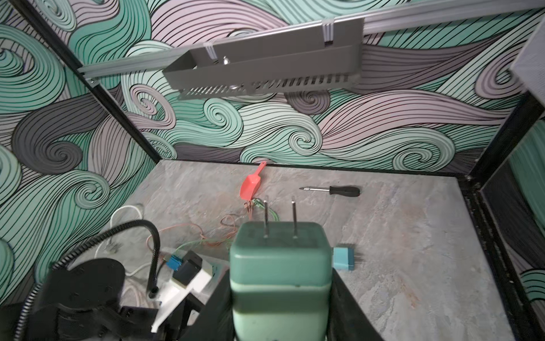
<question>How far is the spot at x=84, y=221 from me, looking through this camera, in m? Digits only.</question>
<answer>0.725</answer>
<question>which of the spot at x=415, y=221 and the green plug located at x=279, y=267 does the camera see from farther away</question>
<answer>spot at x=415, y=221</answer>
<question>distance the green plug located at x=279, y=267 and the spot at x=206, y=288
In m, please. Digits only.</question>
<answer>0.479</answer>
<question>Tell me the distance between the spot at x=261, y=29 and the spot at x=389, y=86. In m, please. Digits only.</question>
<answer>0.320</answer>
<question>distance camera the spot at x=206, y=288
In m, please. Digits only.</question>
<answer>0.465</answer>
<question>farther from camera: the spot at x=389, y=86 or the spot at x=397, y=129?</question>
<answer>spot at x=397, y=129</answer>
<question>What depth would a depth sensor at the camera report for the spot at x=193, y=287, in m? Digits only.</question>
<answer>0.275</answer>
